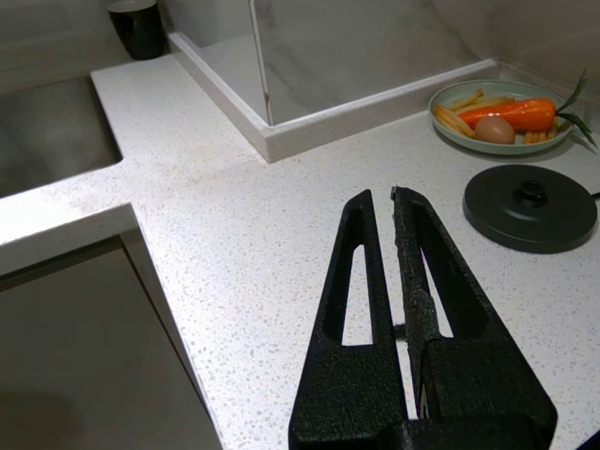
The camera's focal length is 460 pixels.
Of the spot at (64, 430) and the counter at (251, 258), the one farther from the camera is the spot at (64, 430).
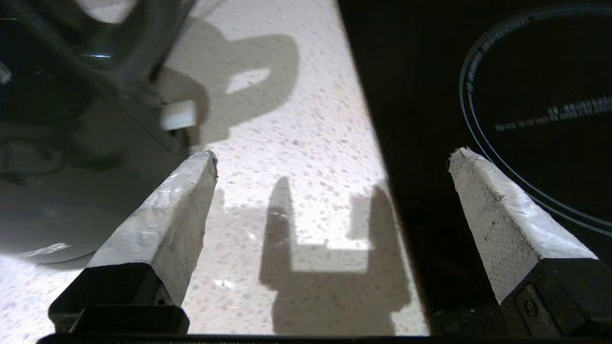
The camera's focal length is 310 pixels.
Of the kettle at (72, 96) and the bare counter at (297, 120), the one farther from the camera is the bare counter.
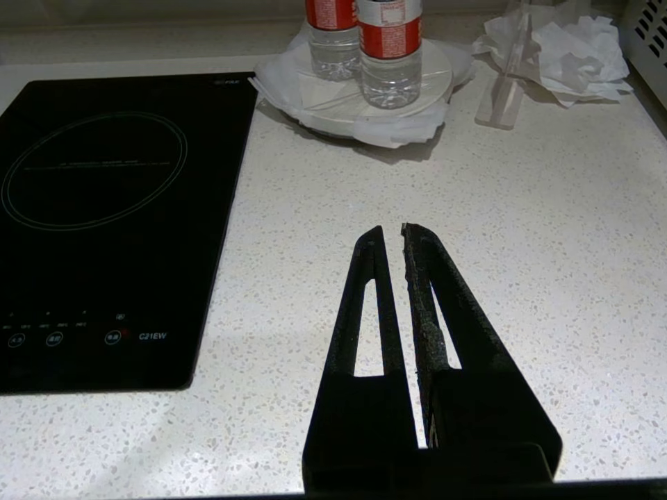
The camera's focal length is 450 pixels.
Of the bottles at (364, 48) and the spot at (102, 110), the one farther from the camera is the spot at (102, 110).
